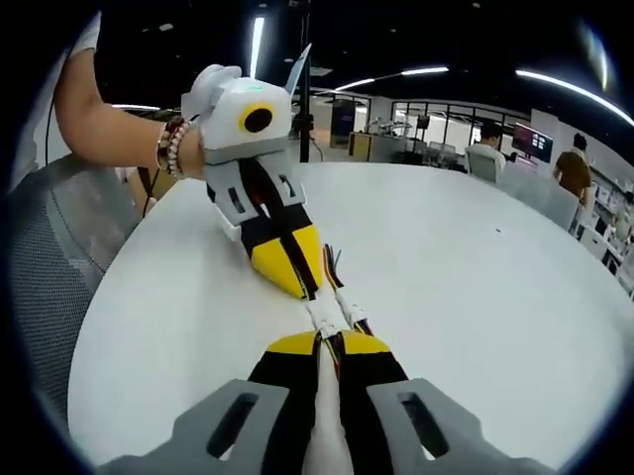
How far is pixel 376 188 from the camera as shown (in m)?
0.422

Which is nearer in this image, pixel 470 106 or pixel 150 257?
pixel 150 257

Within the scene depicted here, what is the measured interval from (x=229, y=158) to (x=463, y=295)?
0.791ft

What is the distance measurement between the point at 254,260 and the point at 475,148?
2328mm

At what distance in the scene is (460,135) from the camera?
4.123 metres

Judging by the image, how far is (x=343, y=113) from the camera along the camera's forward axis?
499.0 centimetres

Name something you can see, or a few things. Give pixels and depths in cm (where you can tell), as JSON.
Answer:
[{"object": "grey mesh chair", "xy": [50, 267]}, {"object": "connectors", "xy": [327, 315], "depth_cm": 14.3}]

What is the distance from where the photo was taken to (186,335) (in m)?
0.113

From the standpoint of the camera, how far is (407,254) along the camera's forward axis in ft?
0.696

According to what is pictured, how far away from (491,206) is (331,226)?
1.572ft

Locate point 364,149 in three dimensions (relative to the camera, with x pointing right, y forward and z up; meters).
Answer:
(0.936, 4.448, 2.134)

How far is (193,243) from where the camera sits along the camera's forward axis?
0.210 m

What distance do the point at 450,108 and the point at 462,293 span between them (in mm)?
6296

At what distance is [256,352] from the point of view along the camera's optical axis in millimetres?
113

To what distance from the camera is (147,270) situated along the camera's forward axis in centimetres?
16.2

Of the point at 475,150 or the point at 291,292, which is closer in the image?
the point at 291,292

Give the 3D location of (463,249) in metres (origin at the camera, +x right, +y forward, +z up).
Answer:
(0.179, 0.226, -0.010)

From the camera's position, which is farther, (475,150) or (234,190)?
(475,150)
